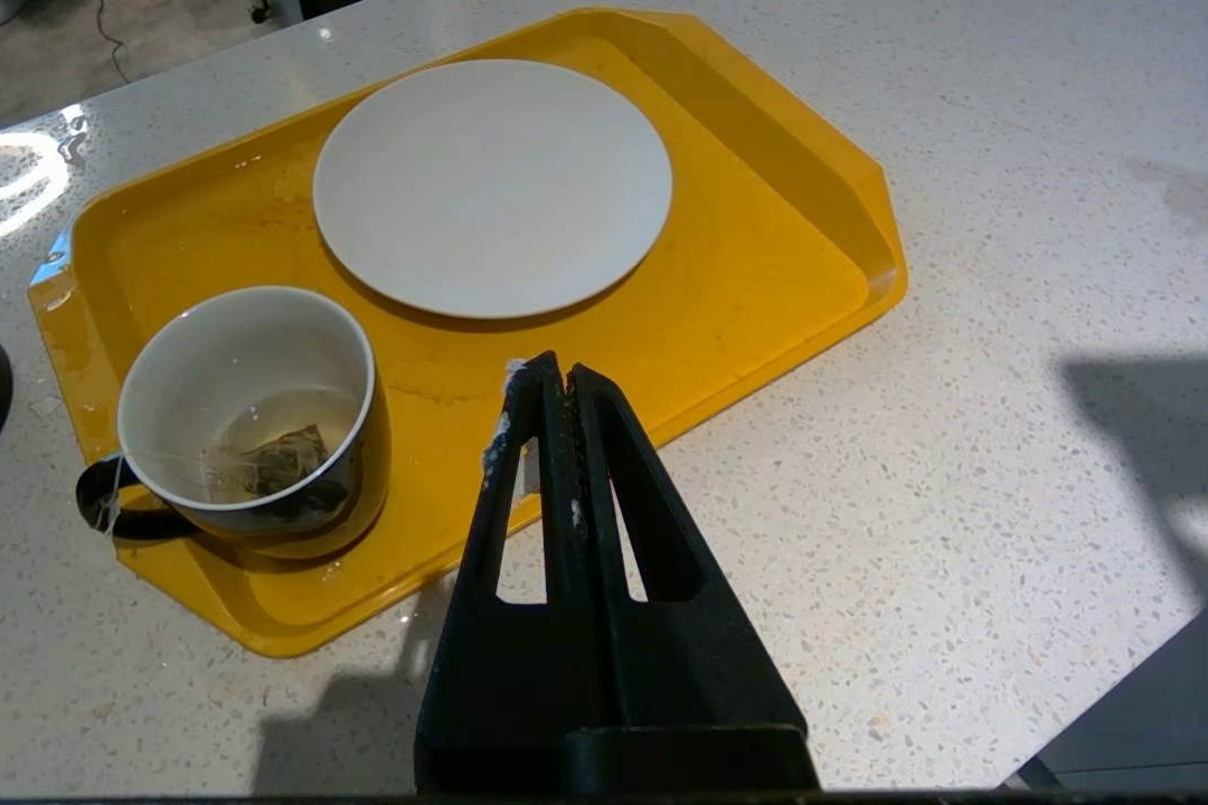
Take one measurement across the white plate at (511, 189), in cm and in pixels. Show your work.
True span ≈ 20.1 cm
Edges: (313, 189), (671, 189)
Apparent span = 671 − 313 = 358 px
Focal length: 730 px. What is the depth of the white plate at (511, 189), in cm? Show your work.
Distance = focal length × true span ÷ apparent span = 730 × 20.1 ÷ 358 = 41.0 cm
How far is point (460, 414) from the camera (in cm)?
35.9
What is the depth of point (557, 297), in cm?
37.9
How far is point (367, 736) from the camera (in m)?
0.289
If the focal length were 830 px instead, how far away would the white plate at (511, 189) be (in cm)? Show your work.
Distance = focal length × true span ÷ apparent span = 830 × 20.1 ÷ 358 = 46.6 cm
